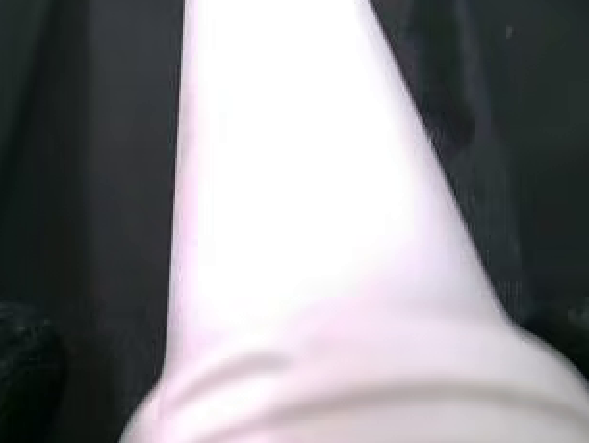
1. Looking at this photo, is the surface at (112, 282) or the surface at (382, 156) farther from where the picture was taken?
The surface at (112, 282)
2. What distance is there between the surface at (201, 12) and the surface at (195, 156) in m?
0.04 m
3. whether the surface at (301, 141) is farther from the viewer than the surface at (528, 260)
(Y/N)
N
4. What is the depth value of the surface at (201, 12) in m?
0.13 m
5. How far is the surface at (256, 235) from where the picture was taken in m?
0.09 m
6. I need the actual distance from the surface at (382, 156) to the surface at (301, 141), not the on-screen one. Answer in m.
0.01 m
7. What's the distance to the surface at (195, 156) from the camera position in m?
0.10 m
